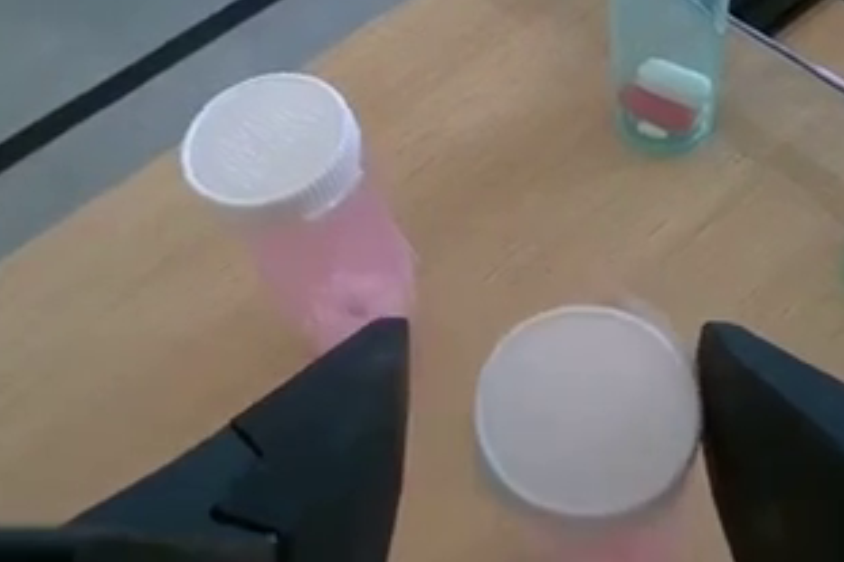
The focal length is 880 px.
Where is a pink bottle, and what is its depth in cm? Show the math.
Position in the image: (587, 392)
Opposite edges: (481, 460), (690, 460)
Size in pixels = 690 − 481 = 209 px
True size ≈ 2.4 cm
Depth = focal length × true size ÷ size in pixels = 880 × 2.4 ÷ 209 = 10.1 cm
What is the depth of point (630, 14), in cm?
17.4
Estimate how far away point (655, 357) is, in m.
0.105
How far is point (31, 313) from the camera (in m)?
0.194
